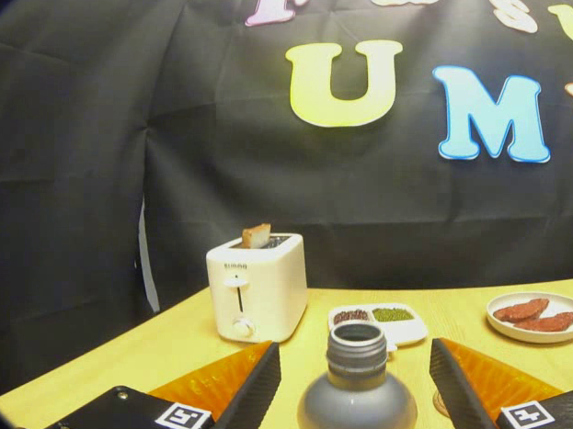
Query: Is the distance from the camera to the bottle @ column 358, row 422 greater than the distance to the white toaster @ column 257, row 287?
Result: No.
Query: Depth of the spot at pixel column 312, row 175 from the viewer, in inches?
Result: 26.8
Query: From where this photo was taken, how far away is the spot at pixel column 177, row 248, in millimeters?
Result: 768
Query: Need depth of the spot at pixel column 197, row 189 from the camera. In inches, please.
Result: 29.4
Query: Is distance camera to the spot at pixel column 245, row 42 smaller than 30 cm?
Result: No.
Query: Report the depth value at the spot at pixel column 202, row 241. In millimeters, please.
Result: 748
